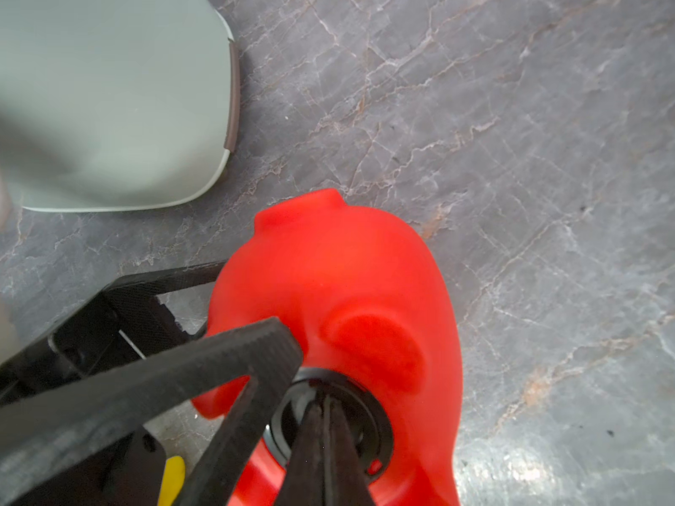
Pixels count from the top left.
[INFO] estimated depth of the spot at 43,35: 0.089 metres
[INFO] camera depth of the spot at 643,262: 0.154 metres
[INFO] the spot at 231,135 z distance from camera: 0.184 metres
